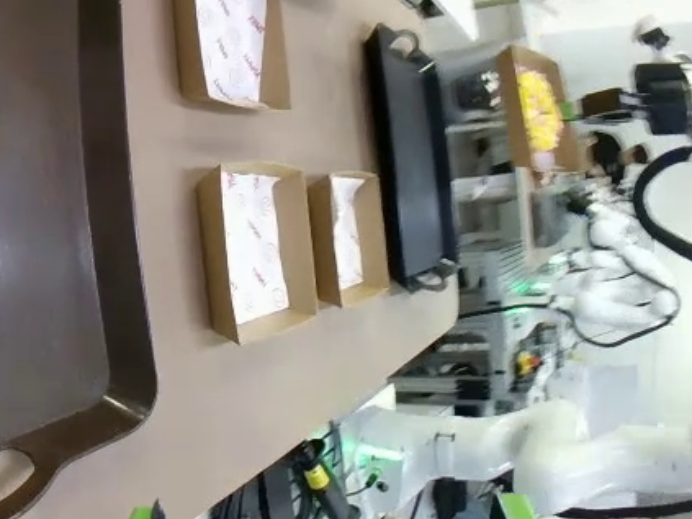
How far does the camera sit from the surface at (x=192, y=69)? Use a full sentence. As far as I can tell, the surface at (x=192, y=69) is 17.4 inches from the camera.
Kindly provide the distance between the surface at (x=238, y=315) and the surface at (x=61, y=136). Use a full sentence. The segment joining the surface at (x=238, y=315) and the surface at (x=61, y=136) has a length of 8.9 inches.
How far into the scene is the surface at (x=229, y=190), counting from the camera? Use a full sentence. The z-distance from the camera to the surface at (x=229, y=190) is 19.8 inches.
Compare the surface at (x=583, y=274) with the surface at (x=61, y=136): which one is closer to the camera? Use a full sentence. Checking the surface at (x=583, y=274) against the surface at (x=61, y=136), the one with less depth is the surface at (x=61, y=136).
